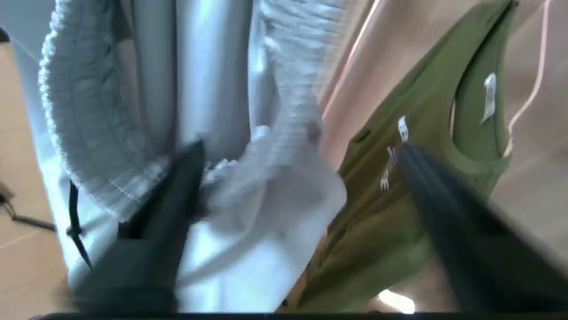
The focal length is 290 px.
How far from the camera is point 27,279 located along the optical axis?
0.922 meters

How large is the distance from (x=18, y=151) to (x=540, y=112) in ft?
5.509

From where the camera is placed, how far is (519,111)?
57.9cm

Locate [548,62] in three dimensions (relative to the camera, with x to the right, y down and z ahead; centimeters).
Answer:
(48.0, -17.5, 51.2)

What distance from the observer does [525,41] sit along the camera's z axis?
1.689 feet

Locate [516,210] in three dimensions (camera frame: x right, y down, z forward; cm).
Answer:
(56.9, 12.1, 68.7)

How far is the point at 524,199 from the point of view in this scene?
0.664 m

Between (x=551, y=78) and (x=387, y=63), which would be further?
(x=387, y=63)

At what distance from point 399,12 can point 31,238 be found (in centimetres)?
132.7

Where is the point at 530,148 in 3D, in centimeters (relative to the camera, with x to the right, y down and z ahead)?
(52.7, -2.3, 60.2)

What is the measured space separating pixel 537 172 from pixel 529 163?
2.5 cm

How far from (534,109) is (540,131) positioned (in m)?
0.048

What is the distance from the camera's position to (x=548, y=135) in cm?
56.9

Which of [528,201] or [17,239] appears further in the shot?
[17,239]

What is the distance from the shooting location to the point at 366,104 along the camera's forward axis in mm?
826

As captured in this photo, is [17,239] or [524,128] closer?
[524,128]

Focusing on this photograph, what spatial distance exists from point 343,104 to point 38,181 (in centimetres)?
117.0

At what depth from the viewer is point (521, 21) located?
0.503 m

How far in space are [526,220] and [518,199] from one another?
5.6 cm

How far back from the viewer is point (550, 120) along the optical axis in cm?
55.2

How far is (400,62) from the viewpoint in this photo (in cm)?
69.5
